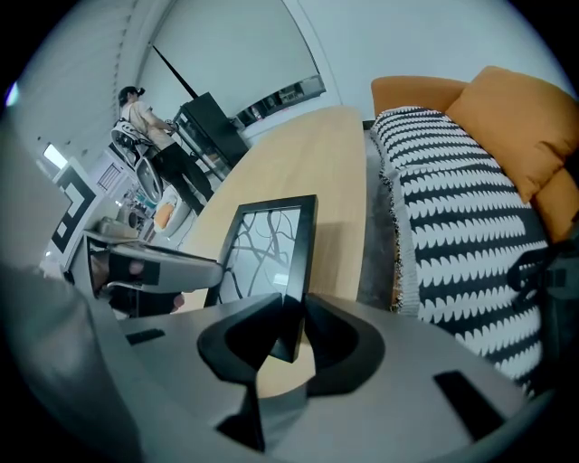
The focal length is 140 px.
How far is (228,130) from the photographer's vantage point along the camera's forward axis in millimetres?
1208

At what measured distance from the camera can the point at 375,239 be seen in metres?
0.529

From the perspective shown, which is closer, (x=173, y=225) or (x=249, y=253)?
(x=249, y=253)

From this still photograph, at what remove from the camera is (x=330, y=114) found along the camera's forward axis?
0.420 meters

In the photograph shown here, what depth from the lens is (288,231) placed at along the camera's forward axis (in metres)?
0.136

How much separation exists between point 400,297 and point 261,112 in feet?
6.334

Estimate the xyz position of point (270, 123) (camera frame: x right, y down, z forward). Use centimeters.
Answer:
(-24.2, -114.6, 125.6)

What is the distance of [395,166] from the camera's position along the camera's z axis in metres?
0.281

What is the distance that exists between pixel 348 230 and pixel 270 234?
99mm

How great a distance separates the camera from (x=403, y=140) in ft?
0.964

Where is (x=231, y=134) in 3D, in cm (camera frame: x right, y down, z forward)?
(-67.0, -103.9, 124.8)

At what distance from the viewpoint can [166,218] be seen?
1.524m

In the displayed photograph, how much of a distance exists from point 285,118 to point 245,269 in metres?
1.557

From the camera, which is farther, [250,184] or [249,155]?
[249,155]

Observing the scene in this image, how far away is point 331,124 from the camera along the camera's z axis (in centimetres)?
36.0

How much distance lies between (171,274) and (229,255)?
0.227 ft

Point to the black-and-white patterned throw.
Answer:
(461, 226)

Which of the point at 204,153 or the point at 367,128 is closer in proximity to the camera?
the point at 367,128
